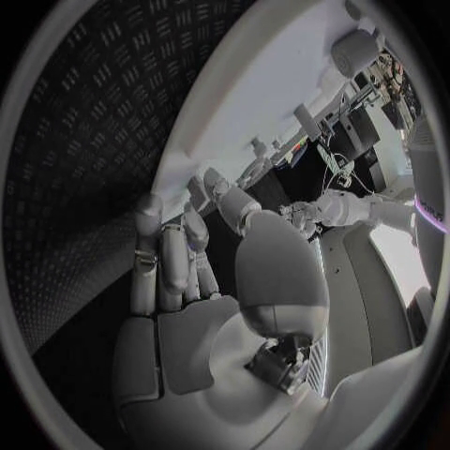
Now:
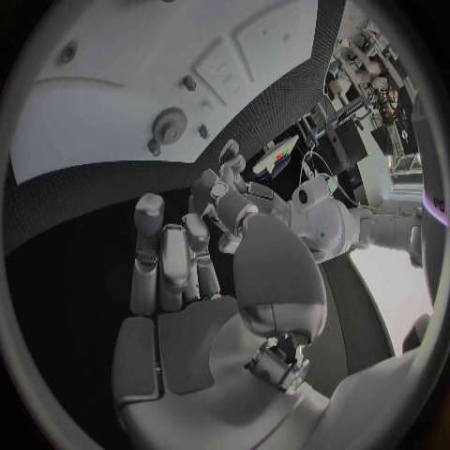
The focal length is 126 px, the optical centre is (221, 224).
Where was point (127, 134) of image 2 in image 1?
[231, 177]
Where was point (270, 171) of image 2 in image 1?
[289, 160]
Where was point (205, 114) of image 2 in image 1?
[270, 152]
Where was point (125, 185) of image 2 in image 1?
[208, 207]
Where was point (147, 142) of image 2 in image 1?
[237, 178]
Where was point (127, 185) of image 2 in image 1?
[209, 207]
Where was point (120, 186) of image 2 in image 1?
[205, 209]
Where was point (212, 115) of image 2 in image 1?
[272, 150]
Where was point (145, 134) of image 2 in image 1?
[239, 174]
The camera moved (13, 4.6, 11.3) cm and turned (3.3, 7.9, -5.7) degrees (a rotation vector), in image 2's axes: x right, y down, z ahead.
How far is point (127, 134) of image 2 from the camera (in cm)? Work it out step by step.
In image 1: (231, 177)
Lens distortion: too large to triangulate
Estimated depth ≈ 13.5 cm
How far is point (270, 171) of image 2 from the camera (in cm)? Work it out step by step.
In image 1: (289, 160)
Lens distortion: too large to triangulate
Estimated depth ≈ 163.5 cm
